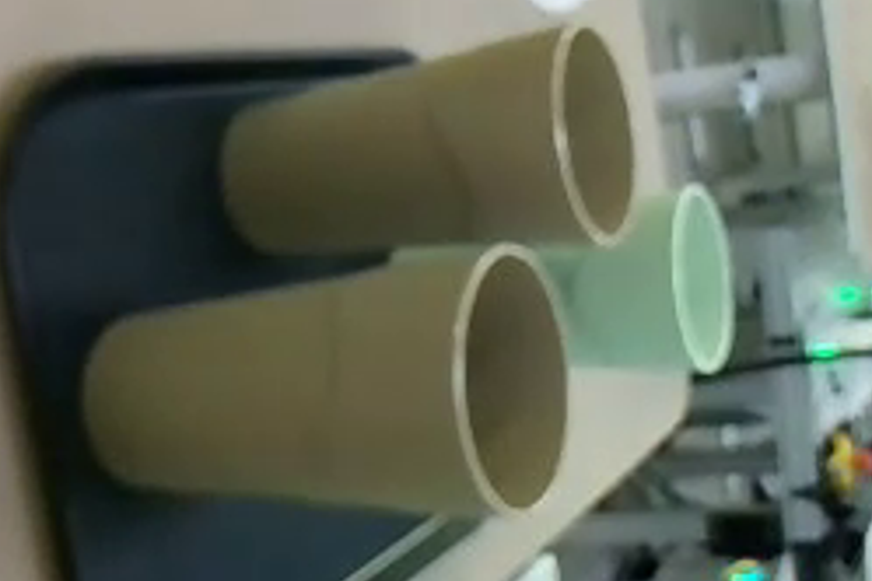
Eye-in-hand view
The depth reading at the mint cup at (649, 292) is 55.5 cm.
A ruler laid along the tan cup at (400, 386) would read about 16.6 cm.
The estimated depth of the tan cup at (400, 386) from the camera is 37.0 cm.
